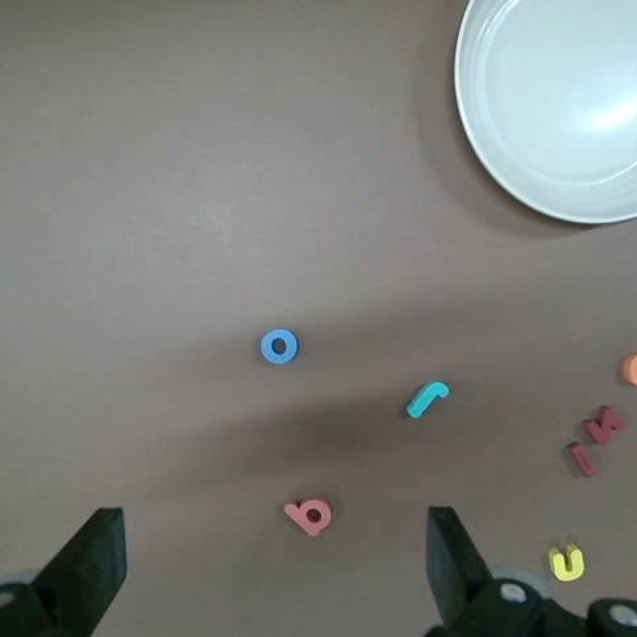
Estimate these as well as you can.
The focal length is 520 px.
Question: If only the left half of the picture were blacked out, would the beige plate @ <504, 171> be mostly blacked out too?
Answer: no

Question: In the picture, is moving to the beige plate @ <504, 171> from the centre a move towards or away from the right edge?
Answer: towards

